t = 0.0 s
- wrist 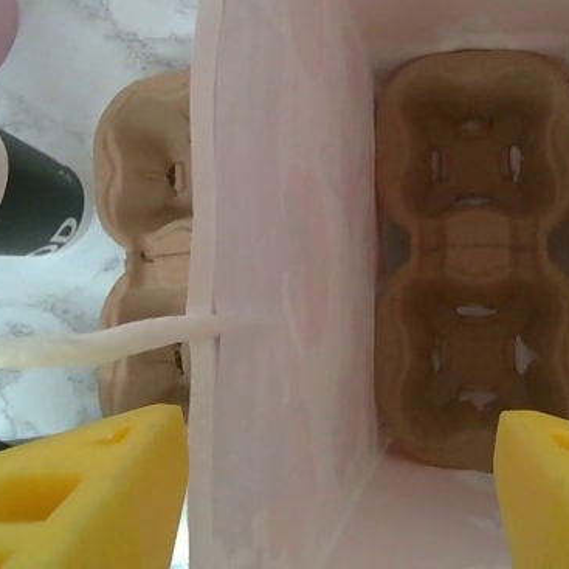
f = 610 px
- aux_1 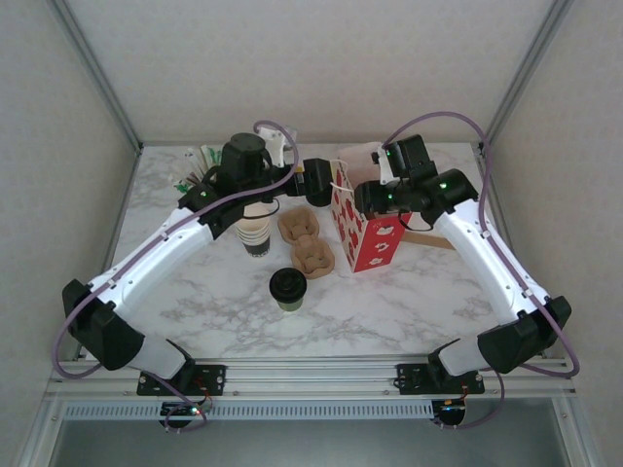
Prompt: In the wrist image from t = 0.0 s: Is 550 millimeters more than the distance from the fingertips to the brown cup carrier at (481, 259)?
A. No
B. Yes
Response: B

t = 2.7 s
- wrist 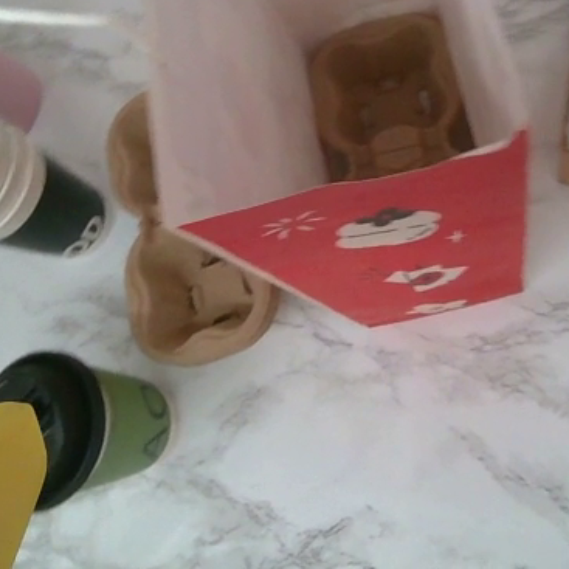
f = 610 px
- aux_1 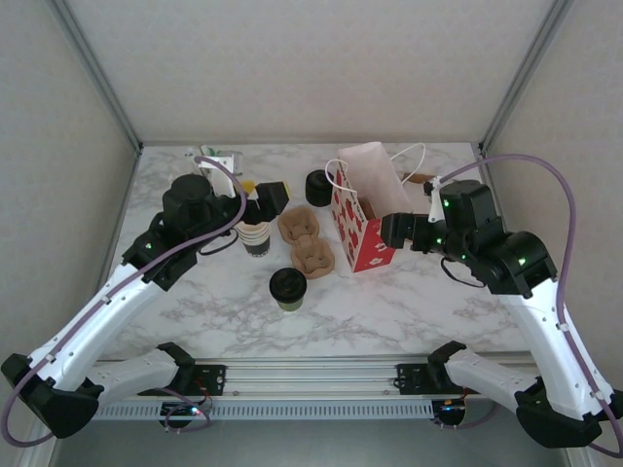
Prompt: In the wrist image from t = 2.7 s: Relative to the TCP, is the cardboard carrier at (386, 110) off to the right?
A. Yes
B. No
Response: A

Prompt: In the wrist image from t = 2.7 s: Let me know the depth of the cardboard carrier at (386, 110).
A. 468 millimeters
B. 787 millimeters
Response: A

